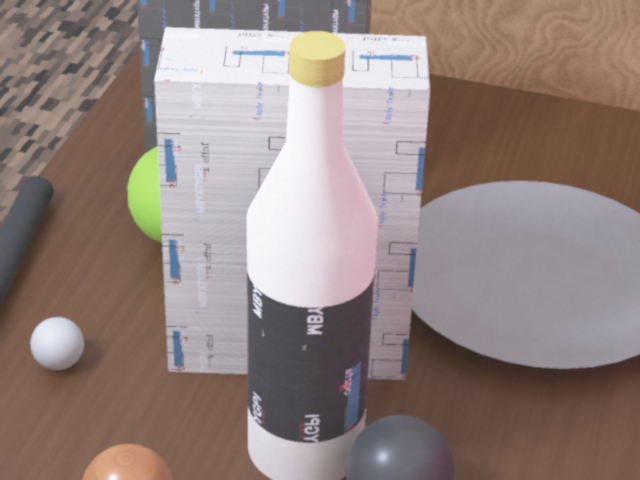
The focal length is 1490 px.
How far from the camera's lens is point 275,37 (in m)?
0.93

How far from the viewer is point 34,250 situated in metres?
1.13

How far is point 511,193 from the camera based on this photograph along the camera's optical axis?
118.1 cm

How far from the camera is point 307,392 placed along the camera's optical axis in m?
0.90

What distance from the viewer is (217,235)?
3.134ft

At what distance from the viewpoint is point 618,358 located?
1.02m

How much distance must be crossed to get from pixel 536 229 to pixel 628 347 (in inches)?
6.17

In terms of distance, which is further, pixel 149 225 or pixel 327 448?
pixel 149 225

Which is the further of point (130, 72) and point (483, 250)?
point (130, 72)

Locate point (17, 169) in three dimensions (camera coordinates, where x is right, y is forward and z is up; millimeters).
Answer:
(-481, 2366, 112)

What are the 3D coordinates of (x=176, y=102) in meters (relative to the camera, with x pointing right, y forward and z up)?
(-0.086, 0.894, 0.083)

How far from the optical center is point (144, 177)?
3.612 ft

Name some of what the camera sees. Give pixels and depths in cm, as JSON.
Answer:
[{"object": "plate", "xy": [531, 273], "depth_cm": 112.0}]

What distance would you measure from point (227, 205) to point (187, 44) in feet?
0.34

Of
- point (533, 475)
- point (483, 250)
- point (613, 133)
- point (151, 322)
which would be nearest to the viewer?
point (533, 475)

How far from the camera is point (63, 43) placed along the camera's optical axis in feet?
8.79

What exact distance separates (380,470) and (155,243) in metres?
0.33

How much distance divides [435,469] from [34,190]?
42.8cm
